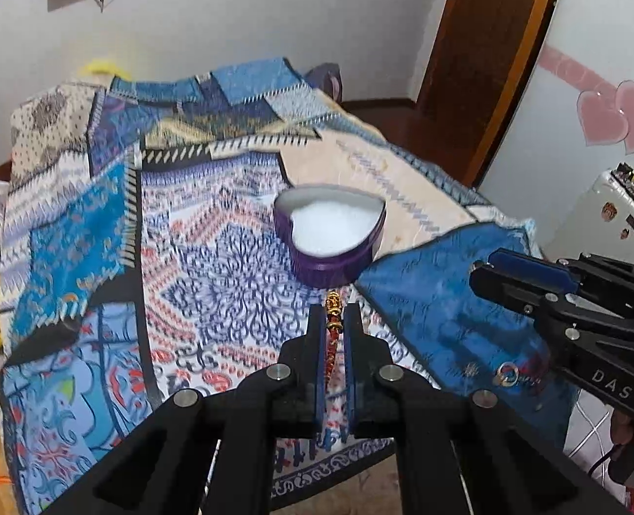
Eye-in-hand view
Q: Which one's further back, the surface at [505, 184] or the purple heart-shaped box at [331, 236]?
A: The surface at [505, 184].
Q: Range to the surface at [305, 6]? Round it.
A: 115 centimetres.
Q: Work out how far the surface at [438, 51] is from the camera's viewpoint. Round it.
A: 162 centimetres.
Q: Estimate depth: the surface at [475, 63]. Round it.
A: 142 centimetres.
Q: what depth is the surface at [533, 85] at
Round it.
A: 79 centimetres.
